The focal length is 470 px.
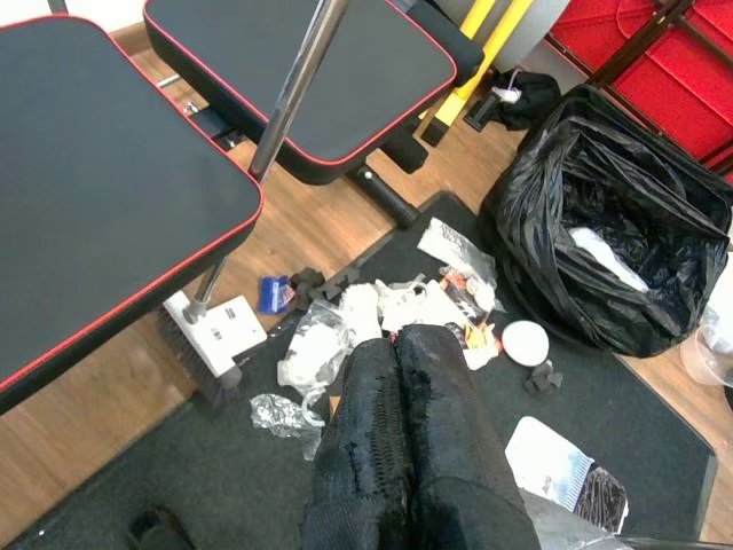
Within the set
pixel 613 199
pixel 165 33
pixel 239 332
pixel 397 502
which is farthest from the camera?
pixel 613 199

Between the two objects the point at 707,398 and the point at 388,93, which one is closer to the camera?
the point at 388,93

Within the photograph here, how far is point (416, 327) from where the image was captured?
9.7 cm

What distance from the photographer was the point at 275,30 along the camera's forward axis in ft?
1.768

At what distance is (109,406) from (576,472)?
83.8 cm

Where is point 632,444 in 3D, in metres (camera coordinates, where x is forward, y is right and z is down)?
(1.021, 0.576, 0.382)

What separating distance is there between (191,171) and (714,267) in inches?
41.98

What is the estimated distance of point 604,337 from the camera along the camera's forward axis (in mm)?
992

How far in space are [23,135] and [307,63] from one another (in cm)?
24.3

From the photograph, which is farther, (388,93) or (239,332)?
(239,332)

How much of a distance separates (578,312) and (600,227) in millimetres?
297

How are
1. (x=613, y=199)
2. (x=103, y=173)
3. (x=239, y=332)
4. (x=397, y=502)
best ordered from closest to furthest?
(x=397, y=502) < (x=103, y=173) < (x=239, y=332) < (x=613, y=199)

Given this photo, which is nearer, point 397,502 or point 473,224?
point 397,502

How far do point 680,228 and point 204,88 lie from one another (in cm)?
103.6

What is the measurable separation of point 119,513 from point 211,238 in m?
0.515

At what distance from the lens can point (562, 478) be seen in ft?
2.948

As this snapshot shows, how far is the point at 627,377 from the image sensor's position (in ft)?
3.627

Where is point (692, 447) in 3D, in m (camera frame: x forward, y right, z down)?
(1.084, 0.750, 0.413)

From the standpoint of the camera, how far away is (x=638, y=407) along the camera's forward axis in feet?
3.531

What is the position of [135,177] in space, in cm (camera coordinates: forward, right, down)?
(39.1, -20.3, -8.2)

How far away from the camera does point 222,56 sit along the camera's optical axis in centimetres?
49.5

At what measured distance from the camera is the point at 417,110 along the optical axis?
56.3 cm

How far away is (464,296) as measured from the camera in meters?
1.002
